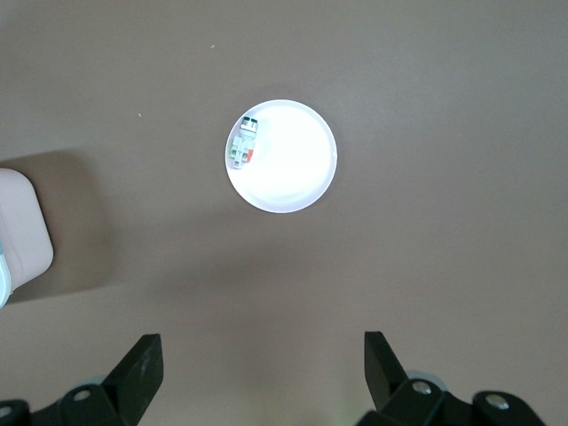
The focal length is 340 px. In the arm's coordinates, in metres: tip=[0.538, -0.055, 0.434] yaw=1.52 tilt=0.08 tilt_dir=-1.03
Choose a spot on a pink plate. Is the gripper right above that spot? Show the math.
Pink plate: pixel (302, 177)
Where the gripper would land: (293, 209)
Error right in the image ≈ 0.015 m
Error up in the image ≈ 0.052 m
Image right, in the arm's axes = (cos(yaw), sin(yaw)) = (cos(1.52), sin(1.52)) = (0.051, 0.999)
Image up, in the arm's axes = (-sin(yaw), cos(yaw)) = (-0.999, 0.051)
Move = error right × image right + error up × image up = 0.015 × (0.051, 0.999) + 0.052 × (-0.999, 0.051) = (-0.051, 0.018) m
Target = tip + move = (0.538, -0.055) + (-0.051, 0.018) = (0.487, -0.037) m
Length of the move = √((-0.051)² + 0.018²) = 0.054 m
Lined up (within 0.02 m)? 0.054 ≥ 0.02, so no
